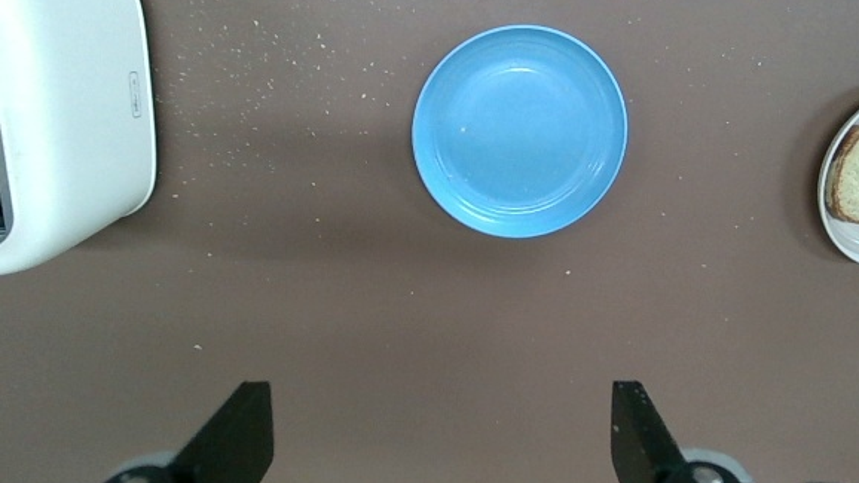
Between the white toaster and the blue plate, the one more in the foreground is the white toaster.
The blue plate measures 19.7 centimeters across.
